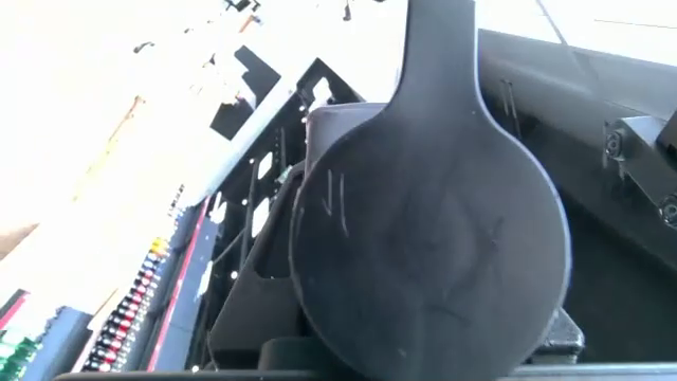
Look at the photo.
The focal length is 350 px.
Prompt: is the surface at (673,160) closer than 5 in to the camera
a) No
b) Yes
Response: a

